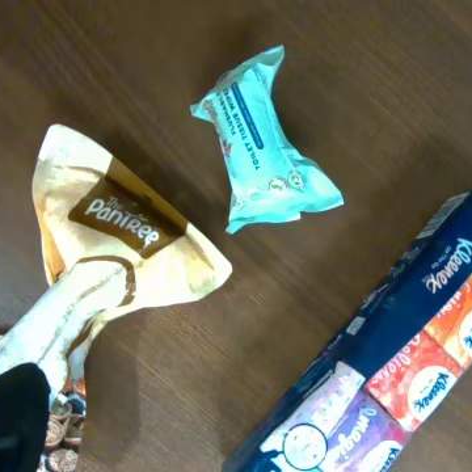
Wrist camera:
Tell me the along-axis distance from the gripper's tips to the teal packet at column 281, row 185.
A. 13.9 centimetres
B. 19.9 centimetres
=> B.
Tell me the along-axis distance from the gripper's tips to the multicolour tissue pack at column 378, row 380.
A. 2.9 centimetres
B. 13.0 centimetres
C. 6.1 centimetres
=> B.
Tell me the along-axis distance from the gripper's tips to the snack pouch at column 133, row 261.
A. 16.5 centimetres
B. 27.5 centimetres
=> A.
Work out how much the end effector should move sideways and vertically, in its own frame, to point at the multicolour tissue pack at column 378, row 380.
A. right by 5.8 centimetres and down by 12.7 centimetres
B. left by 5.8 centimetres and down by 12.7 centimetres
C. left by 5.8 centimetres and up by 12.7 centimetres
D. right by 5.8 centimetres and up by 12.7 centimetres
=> A.
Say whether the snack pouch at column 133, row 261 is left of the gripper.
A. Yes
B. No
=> A.
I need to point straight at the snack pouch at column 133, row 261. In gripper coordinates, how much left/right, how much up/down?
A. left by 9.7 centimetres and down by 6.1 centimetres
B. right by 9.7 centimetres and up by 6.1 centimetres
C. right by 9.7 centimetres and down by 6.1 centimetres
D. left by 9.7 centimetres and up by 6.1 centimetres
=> A.
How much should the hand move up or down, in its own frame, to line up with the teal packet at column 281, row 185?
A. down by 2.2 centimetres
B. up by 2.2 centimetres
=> A.
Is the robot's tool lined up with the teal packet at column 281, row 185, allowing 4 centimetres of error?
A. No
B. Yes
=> B.
